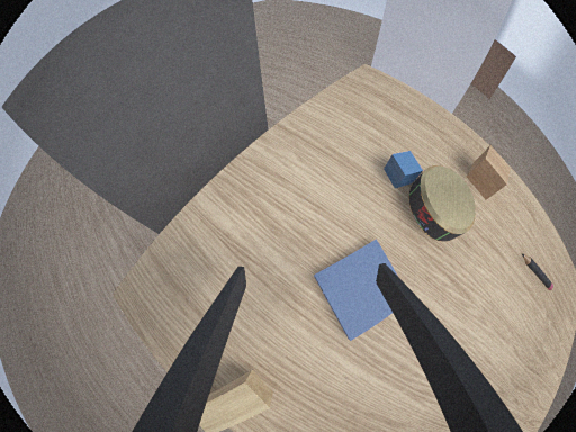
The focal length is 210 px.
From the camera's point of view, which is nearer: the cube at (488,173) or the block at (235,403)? The block is the nearer one.
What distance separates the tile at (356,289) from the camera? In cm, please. Estimated at 17.2 centimetres.
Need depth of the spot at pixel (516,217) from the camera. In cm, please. I'd say 19.9 centimetres.
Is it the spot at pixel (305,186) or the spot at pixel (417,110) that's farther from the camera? I'd go with the spot at pixel (417,110).
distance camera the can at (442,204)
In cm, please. I'd say 17.2 centimetres.
